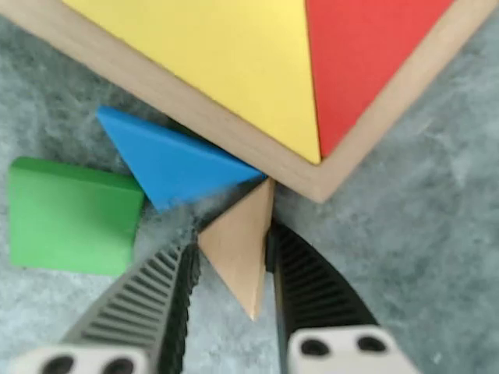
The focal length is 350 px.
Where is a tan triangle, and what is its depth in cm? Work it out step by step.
Location: (238, 254)
Edges: (198, 241), (265, 249)
Size in pixels = √((265 − 198)² + (249 − 241)²) = 67 px
True size ≈ 2.2 cm
Depth = focal length × true size ÷ size in pixels = 350 × 2.2 ÷ 67 = 11.5 cm
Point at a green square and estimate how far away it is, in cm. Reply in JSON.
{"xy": [71, 214], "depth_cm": 9.7}
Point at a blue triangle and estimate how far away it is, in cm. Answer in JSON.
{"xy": [175, 159], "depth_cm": 9.3}
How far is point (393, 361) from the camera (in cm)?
6.8
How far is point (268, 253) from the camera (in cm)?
10.8
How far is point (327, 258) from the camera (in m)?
0.122
